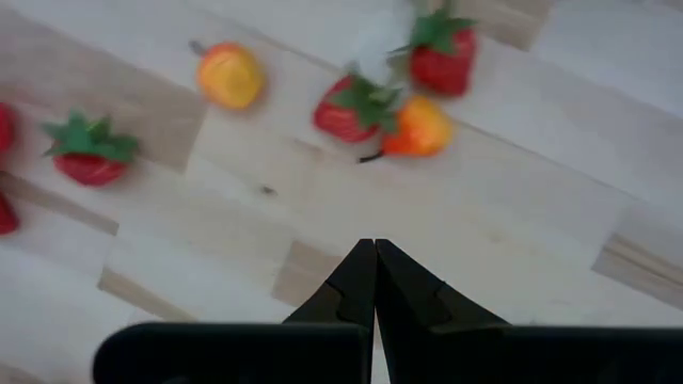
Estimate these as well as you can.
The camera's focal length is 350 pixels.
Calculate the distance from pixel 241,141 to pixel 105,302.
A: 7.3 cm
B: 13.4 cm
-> B
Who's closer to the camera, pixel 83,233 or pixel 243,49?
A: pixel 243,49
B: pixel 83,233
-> A
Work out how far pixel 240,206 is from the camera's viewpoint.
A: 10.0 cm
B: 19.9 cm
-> B
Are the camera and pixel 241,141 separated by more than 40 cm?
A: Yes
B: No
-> B
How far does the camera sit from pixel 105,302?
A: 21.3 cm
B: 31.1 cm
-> A
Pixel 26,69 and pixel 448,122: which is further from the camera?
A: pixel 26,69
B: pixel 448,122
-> A
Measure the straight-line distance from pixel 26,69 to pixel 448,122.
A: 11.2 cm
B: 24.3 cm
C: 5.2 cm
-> B
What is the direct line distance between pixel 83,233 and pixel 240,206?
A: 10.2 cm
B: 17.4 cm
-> A
